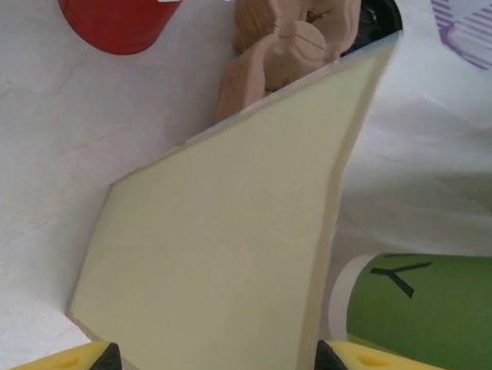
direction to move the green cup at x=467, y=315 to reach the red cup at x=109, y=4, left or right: left
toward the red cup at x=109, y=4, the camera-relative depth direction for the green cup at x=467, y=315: farther
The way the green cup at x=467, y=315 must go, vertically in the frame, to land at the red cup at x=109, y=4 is up.
